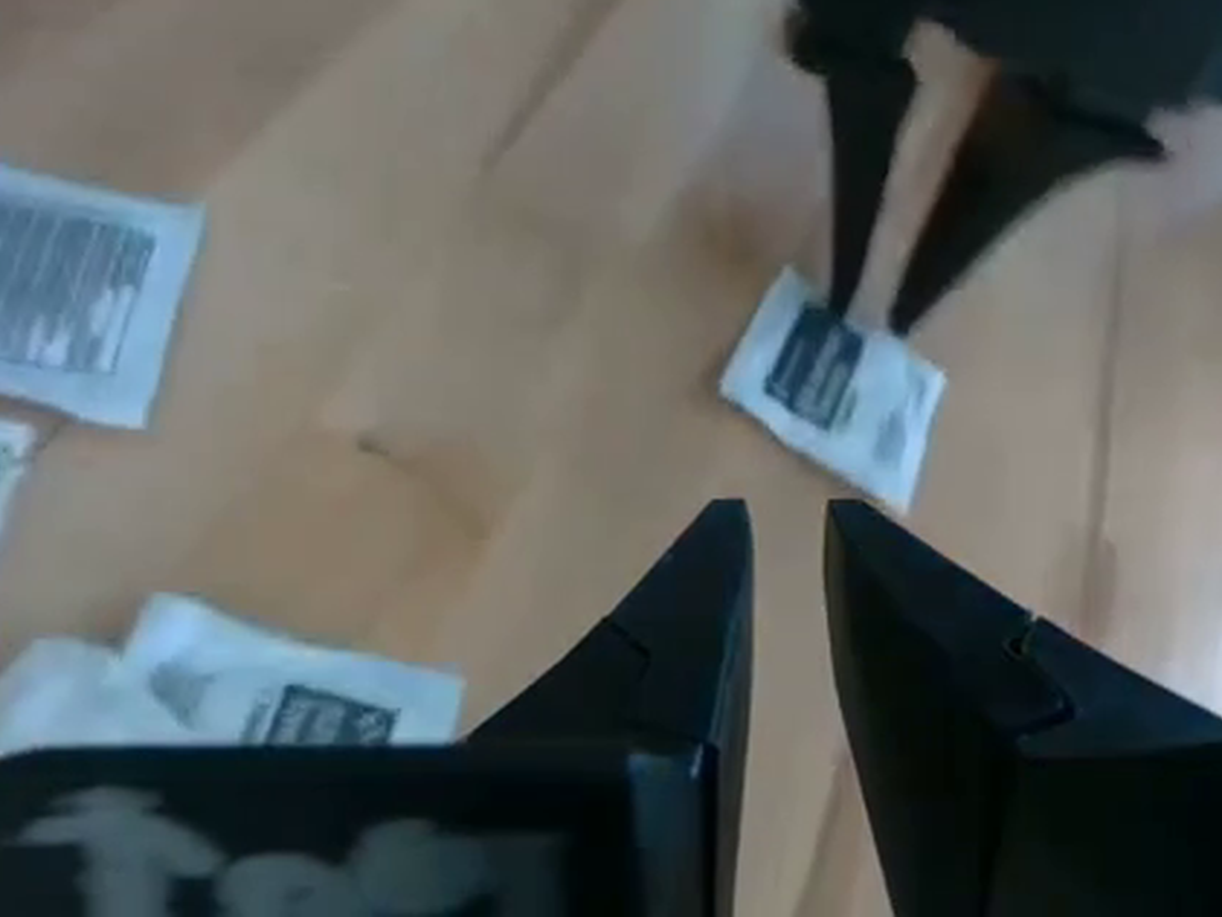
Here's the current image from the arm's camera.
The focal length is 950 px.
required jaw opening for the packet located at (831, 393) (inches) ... 2
